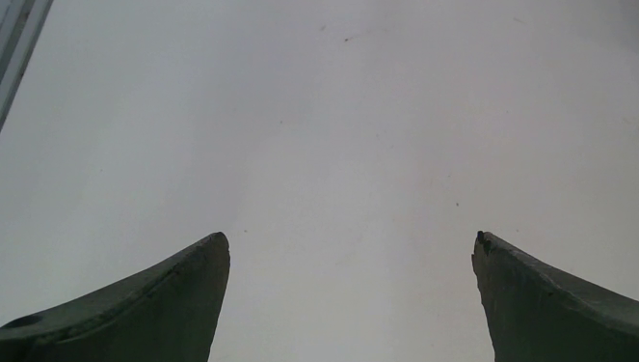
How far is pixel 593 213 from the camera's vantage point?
1.319 feet

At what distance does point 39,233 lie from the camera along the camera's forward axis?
350 millimetres

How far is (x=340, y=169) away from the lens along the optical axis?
0.39 metres

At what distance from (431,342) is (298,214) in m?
0.16

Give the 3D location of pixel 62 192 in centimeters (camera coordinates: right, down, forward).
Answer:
(-21.2, 1.0, 35.9)

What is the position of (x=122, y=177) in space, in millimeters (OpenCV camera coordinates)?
(-166, -3, 367)

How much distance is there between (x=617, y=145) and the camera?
0.42 meters

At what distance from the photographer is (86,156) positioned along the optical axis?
14.48 inches

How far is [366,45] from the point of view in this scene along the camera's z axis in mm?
420

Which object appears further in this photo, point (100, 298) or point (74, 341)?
point (100, 298)

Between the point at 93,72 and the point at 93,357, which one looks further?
the point at 93,72

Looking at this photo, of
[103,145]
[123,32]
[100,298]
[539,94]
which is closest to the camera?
[100,298]

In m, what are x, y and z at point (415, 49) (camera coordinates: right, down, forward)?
(0.100, -0.136, 0.425)

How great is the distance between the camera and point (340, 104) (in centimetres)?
40.2

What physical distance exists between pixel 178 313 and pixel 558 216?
0.40m

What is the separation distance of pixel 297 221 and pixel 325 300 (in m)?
0.07

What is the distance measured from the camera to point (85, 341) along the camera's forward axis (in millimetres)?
73

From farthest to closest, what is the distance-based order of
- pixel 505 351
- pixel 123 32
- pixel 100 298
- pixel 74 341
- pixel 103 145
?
pixel 123 32
pixel 103 145
pixel 505 351
pixel 100 298
pixel 74 341

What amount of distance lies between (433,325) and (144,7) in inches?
15.66

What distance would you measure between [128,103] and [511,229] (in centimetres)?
37.4

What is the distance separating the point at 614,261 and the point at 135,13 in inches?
20.72

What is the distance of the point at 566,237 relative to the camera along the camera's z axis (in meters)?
0.39
